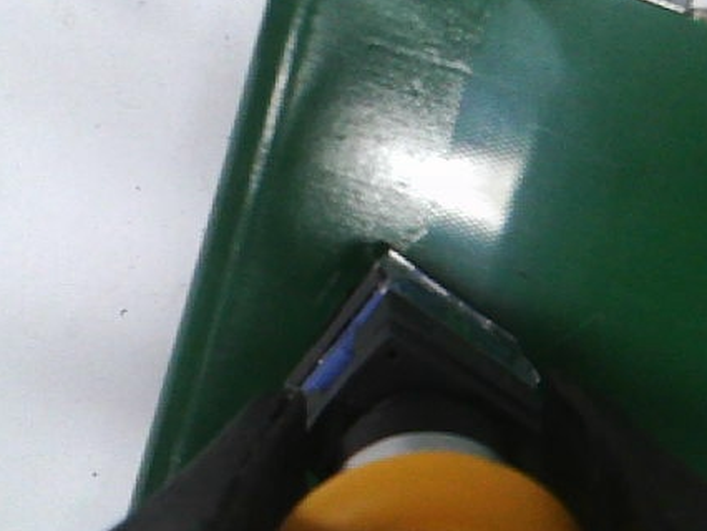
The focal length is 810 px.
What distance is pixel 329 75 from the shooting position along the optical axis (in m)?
0.157

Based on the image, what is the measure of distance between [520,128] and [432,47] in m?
0.024

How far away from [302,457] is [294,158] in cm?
6.1

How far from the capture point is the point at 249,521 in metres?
0.096

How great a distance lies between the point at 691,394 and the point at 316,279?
0.086 metres

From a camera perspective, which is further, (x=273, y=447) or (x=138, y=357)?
(x=138, y=357)

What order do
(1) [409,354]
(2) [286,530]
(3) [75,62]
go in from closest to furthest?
1. (2) [286,530]
2. (1) [409,354]
3. (3) [75,62]

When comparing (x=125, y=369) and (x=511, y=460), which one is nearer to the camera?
(x=511, y=460)

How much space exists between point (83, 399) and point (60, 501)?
0.031 metres

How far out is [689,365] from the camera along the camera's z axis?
0.173 meters

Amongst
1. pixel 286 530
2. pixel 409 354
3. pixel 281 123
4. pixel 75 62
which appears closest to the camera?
pixel 286 530

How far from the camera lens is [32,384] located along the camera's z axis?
234mm

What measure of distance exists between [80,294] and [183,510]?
0.154m

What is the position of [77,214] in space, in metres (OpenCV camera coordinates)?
(-0.074, -0.014, 0.227)

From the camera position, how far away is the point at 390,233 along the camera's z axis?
0.164m

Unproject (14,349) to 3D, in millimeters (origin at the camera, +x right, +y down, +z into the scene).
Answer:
(-92, 23, 232)

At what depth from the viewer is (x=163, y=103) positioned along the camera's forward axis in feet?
0.732

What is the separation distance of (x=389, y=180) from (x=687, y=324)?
0.237 feet

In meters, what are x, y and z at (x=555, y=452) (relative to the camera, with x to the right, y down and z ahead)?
(0.031, 0.028, 0.122)

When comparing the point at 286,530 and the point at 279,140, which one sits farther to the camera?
the point at 279,140

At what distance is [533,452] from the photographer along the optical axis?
0.128 meters

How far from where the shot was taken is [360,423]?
0.119 metres

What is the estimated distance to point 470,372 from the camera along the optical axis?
0.413 feet
